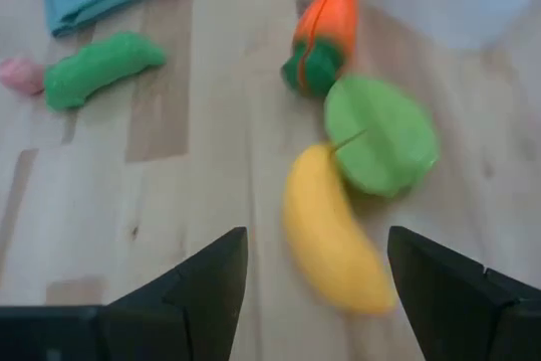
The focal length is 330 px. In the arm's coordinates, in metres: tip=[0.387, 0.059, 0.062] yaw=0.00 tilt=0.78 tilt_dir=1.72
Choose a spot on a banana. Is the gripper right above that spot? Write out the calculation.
Banana: at (332, 241)
Going straight down, the gripper lands at: (326, 262)
Gap right in the image: about 0.003 m
Gap up in the image: about 0.010 m
Image right, in the arm's axes = (cos(yaw), sin(yaw)) = (cos(0.00), sin(0.00)) = (1.000, 0.000)
Image up, in the arm's axes = (-sin(yaw), cos(yaw)) = (0.000, 1.000)
Move = gap right * image right + gap up * image up = 0.003 * (1.000, 0.000) + 0.010 * (0.000, 1.000) = (0.003, 0.010) m
New position = tip + move = (0.387, 0.059) + (0.003, 0.010) = (0.390, 0.069) m
Length of the move = sqrt(0.003^2 + 0.010^2) = 0.010 m
Lined up (within 0.02 m)? 0.010 < 0.02, so yes
